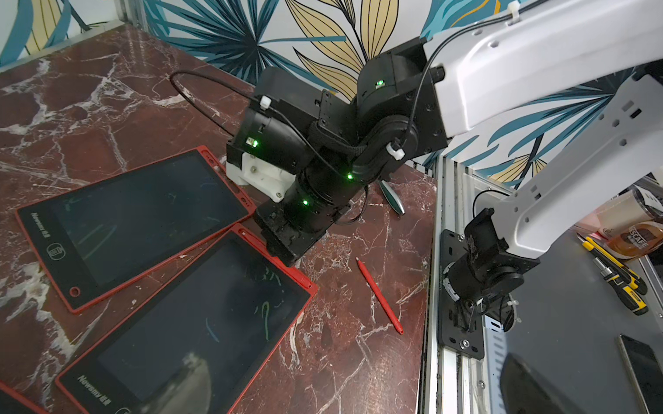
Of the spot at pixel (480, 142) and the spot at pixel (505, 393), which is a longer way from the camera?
The spot at pixel (480, 142) is further.

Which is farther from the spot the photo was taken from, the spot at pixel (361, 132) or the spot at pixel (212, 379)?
The spot at pixel (212, 379).

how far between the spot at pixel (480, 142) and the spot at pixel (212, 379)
Straight line: 63.0 centimeters.

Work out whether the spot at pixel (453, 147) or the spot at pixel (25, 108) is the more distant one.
The spot at pixel (453, 147) sits farther back.

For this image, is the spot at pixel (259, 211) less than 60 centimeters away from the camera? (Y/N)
Y

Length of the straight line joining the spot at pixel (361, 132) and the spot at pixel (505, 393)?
Somewhere around 18.6 centimeters.

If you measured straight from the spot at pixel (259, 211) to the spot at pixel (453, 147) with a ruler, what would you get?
That's roughly 51.7 centimeters.

